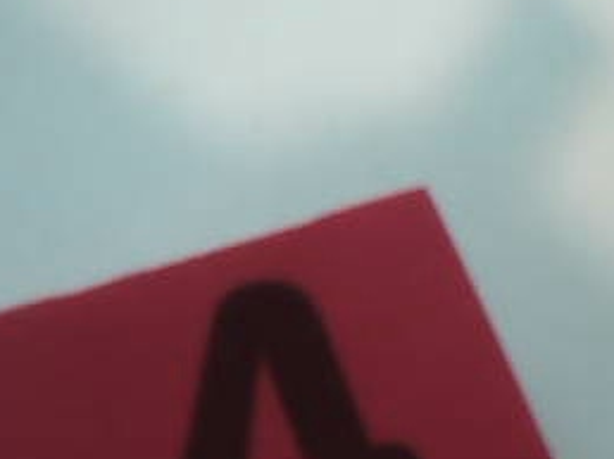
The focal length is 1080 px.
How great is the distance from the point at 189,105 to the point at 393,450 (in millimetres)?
91

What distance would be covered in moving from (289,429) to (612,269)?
94mm

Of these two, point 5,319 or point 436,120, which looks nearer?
point 5,319

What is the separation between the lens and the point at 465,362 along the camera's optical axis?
0.327 feet

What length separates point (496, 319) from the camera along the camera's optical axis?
16.5 centimetres

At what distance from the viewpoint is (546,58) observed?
0.189m

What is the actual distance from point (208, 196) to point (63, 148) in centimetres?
2.2

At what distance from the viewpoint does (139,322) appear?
0.317 feet

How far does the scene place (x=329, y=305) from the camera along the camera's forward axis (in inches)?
3.93

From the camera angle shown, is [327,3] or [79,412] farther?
[327,3]

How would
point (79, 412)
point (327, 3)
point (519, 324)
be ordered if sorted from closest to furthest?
point (79, 412)
point (519, 324)
point (327, 3)

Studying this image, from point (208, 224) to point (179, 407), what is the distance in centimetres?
7.2

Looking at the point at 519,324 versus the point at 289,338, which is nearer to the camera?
the point at 289,338

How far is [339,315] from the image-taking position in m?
0.100

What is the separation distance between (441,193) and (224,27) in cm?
4.5

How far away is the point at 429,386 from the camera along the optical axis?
0.322 feet

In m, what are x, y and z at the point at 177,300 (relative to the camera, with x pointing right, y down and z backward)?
(-0.011, 0.006, -0.098)

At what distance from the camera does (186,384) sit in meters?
0.095

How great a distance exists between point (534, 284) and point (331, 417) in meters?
0.081

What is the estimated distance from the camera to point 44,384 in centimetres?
9.4

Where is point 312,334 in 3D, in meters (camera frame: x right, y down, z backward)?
(0.001, 0.010, -0.098)

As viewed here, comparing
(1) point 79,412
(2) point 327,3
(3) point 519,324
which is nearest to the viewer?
(1) point 79,412

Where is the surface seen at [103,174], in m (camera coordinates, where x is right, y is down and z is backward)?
(-0.030, -0.008, -0.165)
